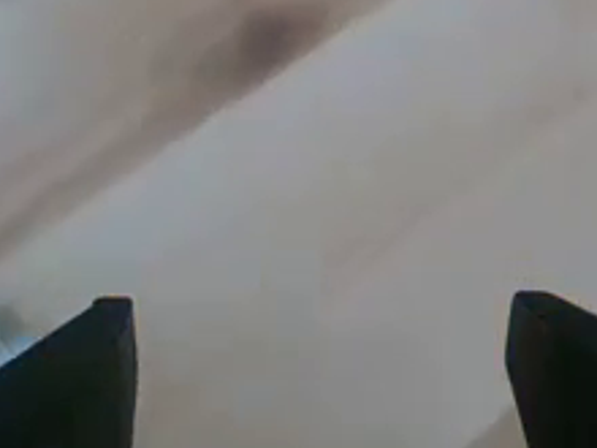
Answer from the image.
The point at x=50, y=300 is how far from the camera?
6.8 inches
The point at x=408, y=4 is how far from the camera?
7.9 inches
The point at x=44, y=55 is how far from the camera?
6.9 inches
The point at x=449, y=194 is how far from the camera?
7.9 inches
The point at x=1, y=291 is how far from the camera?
6.7 inches
